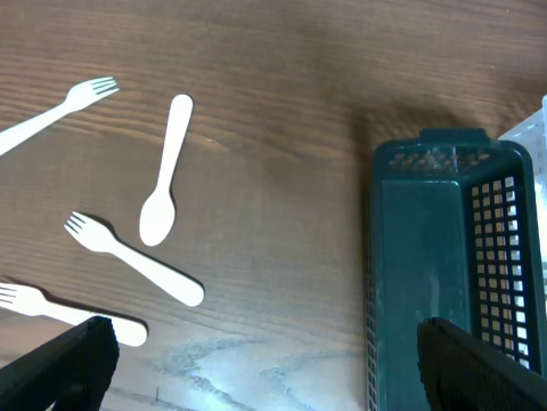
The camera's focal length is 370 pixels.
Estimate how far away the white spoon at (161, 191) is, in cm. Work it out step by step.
True size ~ 16.0 cm
Edges: (153, 245), (177, 95)
Size in pixels = sqrt((177 - 153)**2 + (245 - 95)**2) = 152 px
Depth = focal length * true size / size in pixels = 370 * 16.0 / 152 = 38.9 cm
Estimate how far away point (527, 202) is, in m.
0.292
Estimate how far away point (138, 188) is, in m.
0.383
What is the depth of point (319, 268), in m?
0.370
